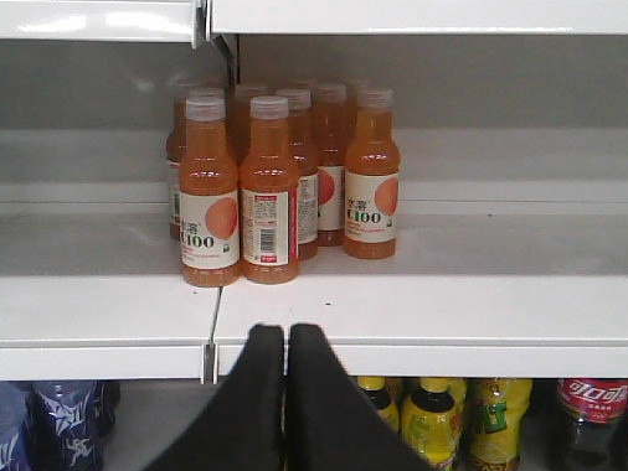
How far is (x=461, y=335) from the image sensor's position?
0.583 meters

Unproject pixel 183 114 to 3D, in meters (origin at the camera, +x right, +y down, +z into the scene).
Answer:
(-0.153, -0.141, 0.707)

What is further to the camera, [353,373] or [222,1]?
[353,373]

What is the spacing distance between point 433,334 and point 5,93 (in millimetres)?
627

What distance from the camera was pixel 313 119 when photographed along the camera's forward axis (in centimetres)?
71.8

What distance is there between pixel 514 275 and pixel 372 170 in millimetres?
197

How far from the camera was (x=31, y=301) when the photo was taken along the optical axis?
61.7cm

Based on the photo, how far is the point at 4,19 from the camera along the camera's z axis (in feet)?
1.424

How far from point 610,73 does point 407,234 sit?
343 mm

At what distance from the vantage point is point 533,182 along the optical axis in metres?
0.882

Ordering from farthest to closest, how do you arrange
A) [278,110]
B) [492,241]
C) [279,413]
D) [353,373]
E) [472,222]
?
[472,222]
[492,241]
[278,110]
[353,373]
[279,413]

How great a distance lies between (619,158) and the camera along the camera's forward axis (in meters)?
0.873

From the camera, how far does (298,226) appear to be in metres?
0.692

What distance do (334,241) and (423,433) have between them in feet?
0.792

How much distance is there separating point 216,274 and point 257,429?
1.902 ft

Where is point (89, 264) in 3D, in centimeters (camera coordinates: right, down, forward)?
(-25.8, 3.4, 70.1)

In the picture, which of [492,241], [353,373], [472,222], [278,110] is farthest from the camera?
[472,222]

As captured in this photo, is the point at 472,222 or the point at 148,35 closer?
the point at 148,35

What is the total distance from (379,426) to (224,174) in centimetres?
55.3

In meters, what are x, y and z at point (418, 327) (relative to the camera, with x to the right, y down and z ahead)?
(0.099, 0.088, 0.592)

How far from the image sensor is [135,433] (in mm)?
876

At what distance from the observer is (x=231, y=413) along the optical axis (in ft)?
0.276
